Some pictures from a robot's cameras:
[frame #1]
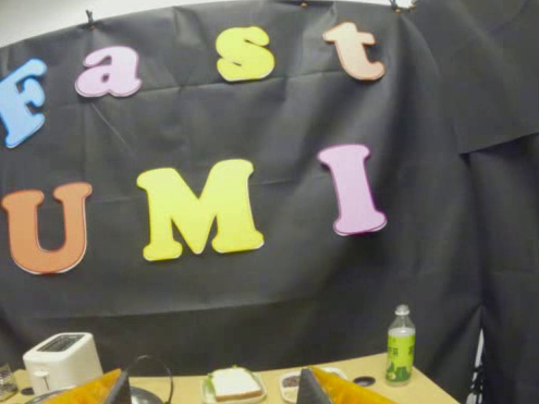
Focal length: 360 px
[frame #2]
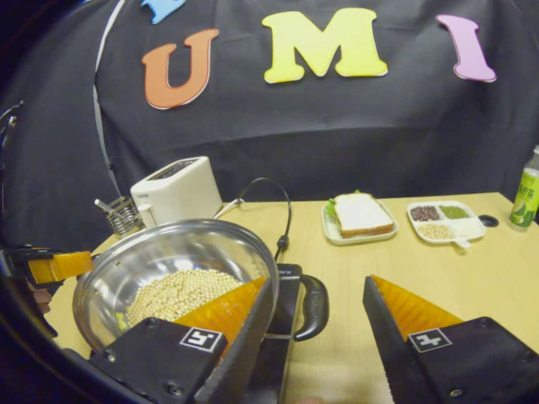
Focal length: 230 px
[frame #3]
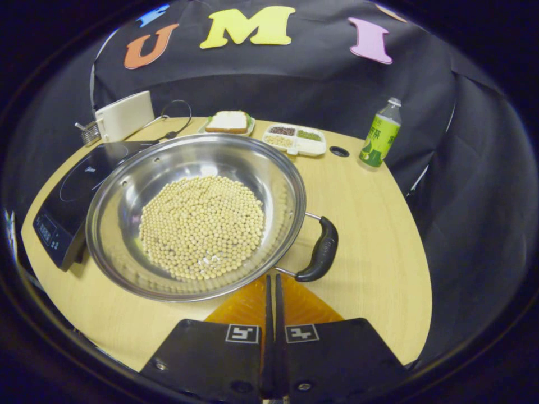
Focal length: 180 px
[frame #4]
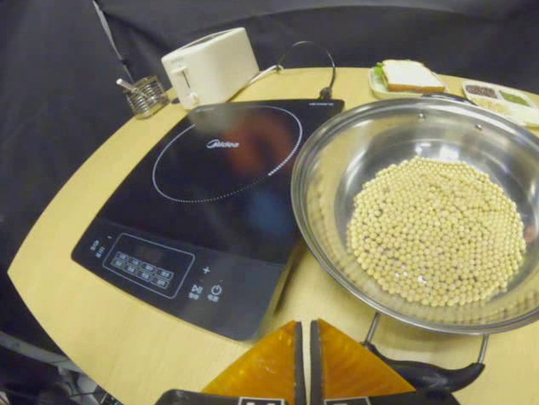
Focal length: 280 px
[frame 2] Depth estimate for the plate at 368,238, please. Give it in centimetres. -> Approximately 39.1cm
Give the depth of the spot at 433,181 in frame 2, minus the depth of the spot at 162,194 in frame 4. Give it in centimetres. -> 29.3cm
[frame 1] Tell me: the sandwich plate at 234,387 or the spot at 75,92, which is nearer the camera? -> The sandwich plate at 234,387
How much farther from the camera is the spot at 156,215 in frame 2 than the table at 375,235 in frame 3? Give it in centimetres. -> 18.3cm
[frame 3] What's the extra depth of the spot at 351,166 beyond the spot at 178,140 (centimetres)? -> Approximately 14.0cm
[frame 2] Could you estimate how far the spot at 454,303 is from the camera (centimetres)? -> Approximately 20.7cm
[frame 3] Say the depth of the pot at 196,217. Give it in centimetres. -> Approximately 22.0cm
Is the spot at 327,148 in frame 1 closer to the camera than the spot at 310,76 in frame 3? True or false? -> False
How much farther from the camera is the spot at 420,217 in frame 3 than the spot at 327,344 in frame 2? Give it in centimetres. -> 38.5cm
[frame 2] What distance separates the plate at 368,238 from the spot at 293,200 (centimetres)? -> Approximately 37.4cm
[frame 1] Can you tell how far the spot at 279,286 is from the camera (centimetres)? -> Approximately 101.2cm
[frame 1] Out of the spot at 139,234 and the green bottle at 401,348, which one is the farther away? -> The spot at 139,234
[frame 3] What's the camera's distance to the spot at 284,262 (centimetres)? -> Approximately 20.9cm
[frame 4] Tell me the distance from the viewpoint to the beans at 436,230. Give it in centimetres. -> Approximately 22.1cm
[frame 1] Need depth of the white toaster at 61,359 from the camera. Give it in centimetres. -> Approximately 58.2cm
